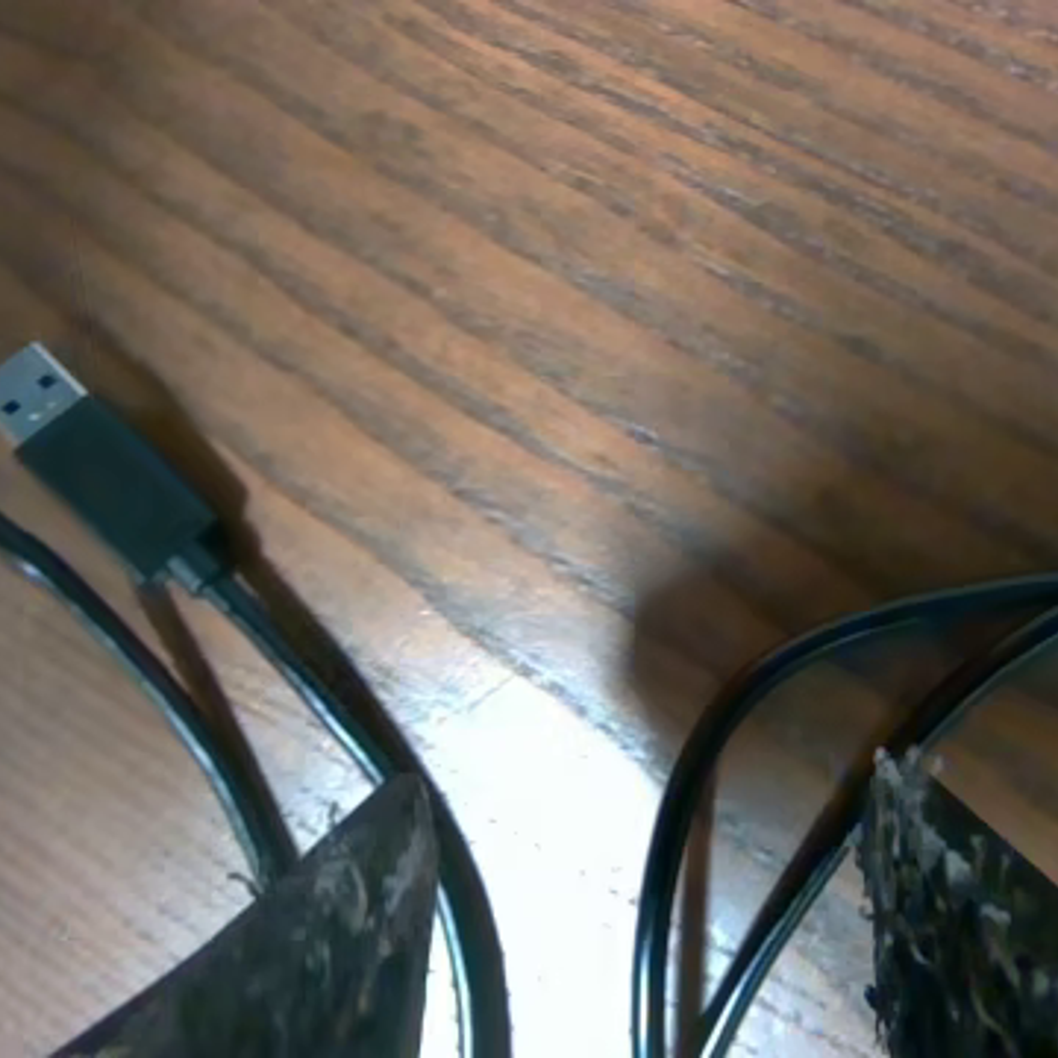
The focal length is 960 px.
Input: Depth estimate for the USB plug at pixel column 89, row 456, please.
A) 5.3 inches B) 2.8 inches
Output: A
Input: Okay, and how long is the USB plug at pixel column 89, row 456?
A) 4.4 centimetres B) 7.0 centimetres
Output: A
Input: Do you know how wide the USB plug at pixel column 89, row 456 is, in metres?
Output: 0.013 metres
